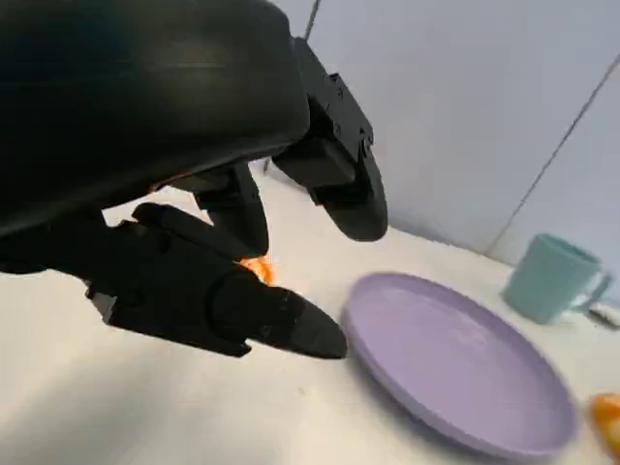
From the viewpoint of this photo, the plate seen at [455, 359] is 0.35 m away.
Between the spot at pixel [374, 363] and the spot at pixel [420, 56], the one that comes first in depth is the spot at pixel [374, 363].
Between the plate seen at [455, 359] and the spot at pixel [319, 449], the distance is 0.18 m.
Of the spot at pixel [522, 32] and the spot at pixel [269, 420], the one in front from the camera's view is the spot at pixel [269, 420].
Checking the spot at pixel [315, 16] against the spot at pixel [319, 449], the farther from the camera turns out to be the spot at pixel [315, 16].
